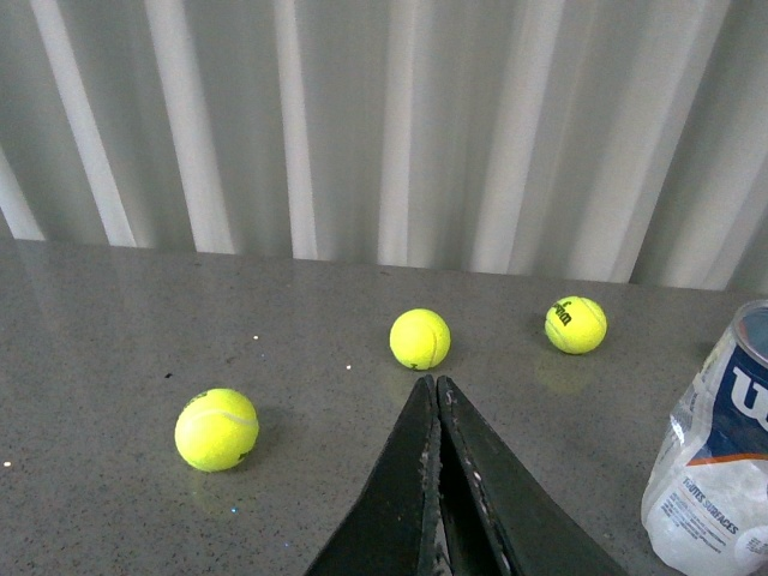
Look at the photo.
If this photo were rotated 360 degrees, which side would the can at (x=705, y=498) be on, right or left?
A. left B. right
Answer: B
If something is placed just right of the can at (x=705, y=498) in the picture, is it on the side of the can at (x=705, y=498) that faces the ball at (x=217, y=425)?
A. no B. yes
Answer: A
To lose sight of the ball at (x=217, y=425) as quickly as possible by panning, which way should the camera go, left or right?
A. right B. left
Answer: A
